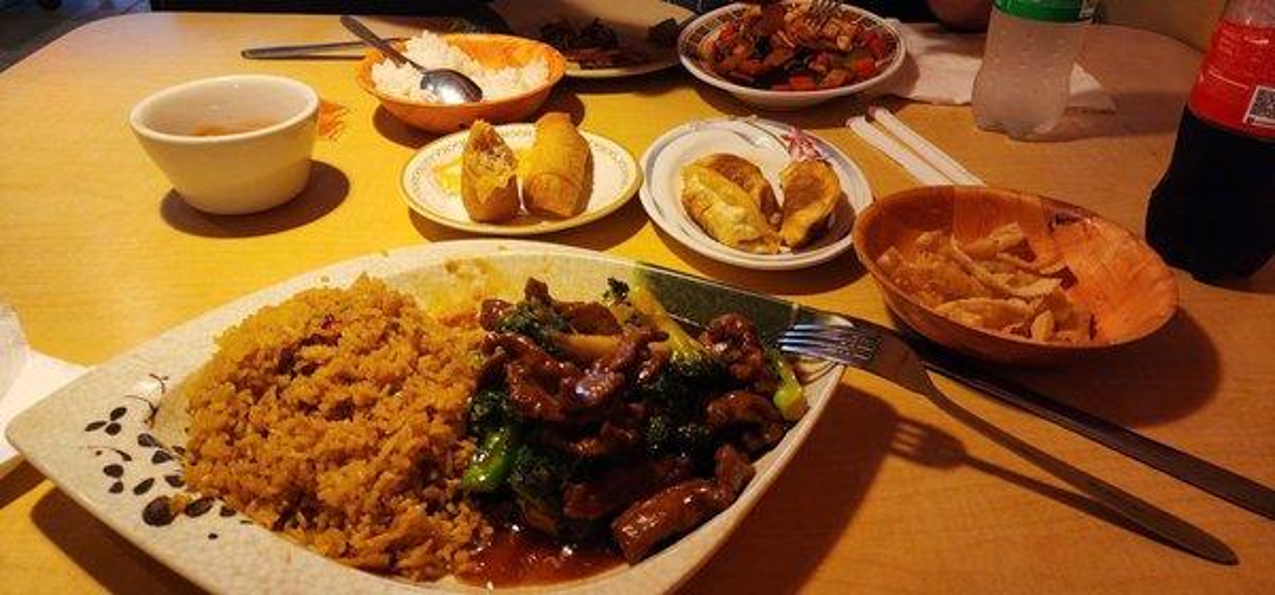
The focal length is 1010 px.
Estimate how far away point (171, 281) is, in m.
0.506
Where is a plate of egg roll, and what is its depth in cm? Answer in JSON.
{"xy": [519, 177], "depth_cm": 56.4}
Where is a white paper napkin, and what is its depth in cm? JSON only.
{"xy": [959, 66], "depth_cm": 73.4}
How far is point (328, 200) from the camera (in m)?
0.579
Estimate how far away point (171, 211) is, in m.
0.563
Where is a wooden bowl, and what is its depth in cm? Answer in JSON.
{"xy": [1050, 234], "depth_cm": 49.1}
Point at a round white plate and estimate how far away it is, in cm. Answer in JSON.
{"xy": [447, 198], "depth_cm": 56.1}
